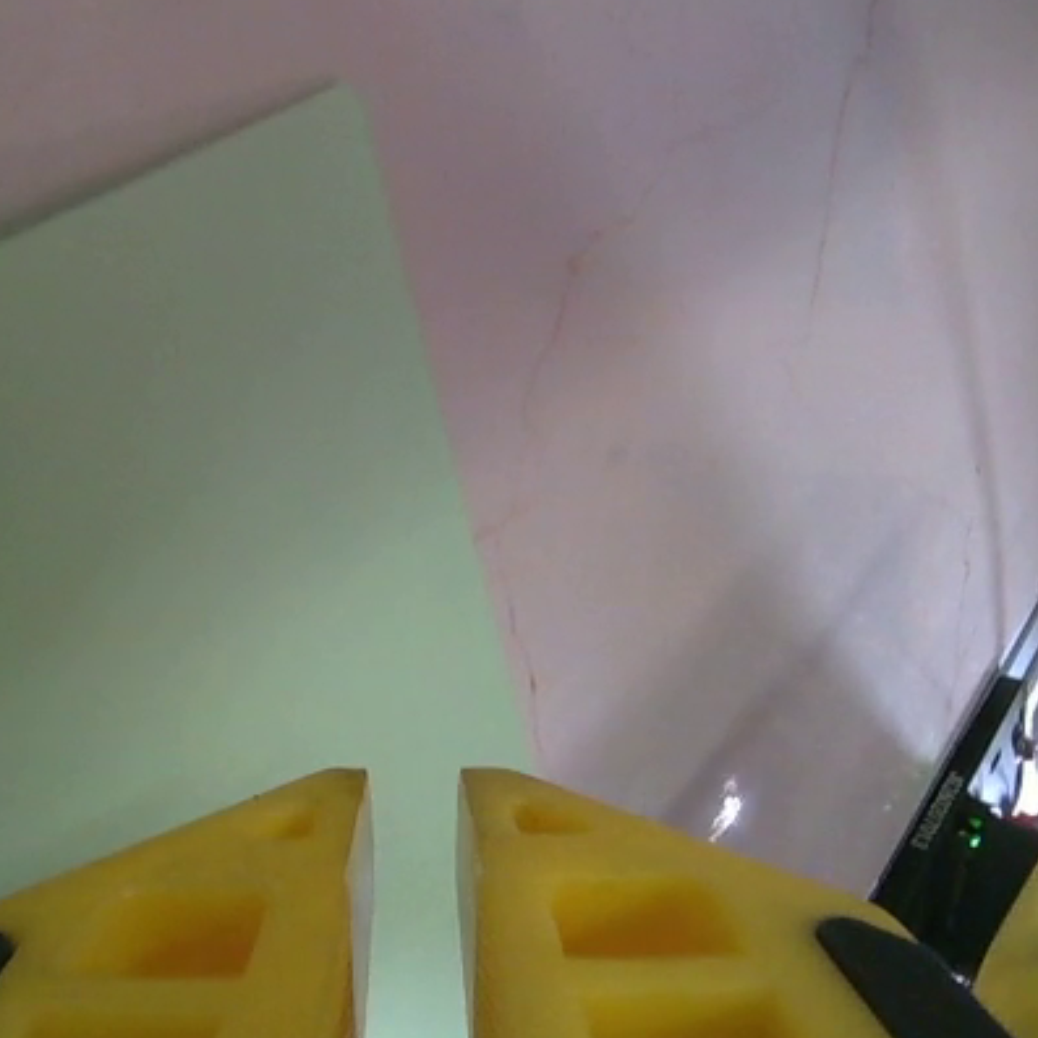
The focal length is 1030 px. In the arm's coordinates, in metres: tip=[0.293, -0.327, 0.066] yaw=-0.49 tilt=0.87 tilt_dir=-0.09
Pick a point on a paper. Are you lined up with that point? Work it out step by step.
Paper: at (66, 545)
Going straight down, the gripper lands at: (130, 690)
Offset right in the picture ≈ -0.008 m
Offset up in the picture ≈ 0.019 m
Picture right, in the arm's axes = (cos(yaw), sin(yaw)) = (cos(-0.49), sin(-0.49)) = (0.882, -0.471)
Picture up, in the arm's axes = (-sin(yaw), cos(yaw)) = (0.471, 0.882)
Move = offset right × picture right + offset up × picture up = -0.008 × (0.882, -0.471) + 0.019 × (0.471, 0.882) = (0.002, 0.021) m
Target = tip + move = (0.293, -0.327) + (0.002, 0.021) = (0.295, -0.306) m
Length of the move = √(0.002² + 0.021²) = 0.021 m
Lined up (within 0.02 m)? 0.021 ≥ 0.02, so no
